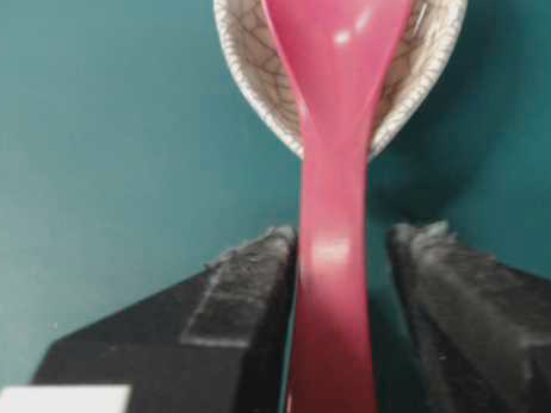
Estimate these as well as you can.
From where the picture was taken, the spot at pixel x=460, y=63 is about 0.207m away.
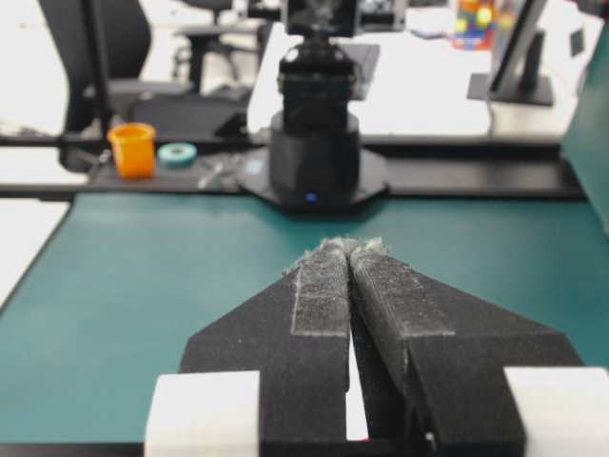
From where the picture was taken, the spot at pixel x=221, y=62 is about 3.512m away.
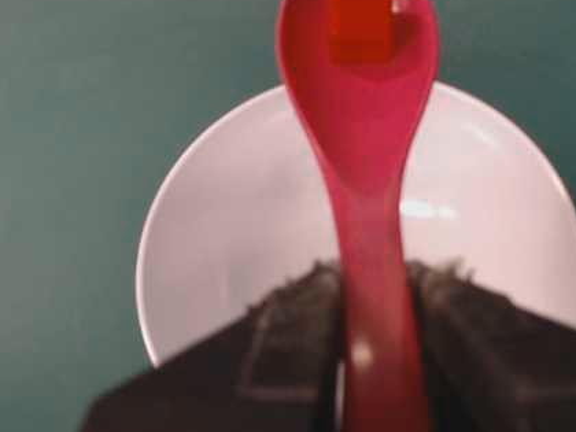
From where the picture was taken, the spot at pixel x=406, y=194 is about 0.364m away.
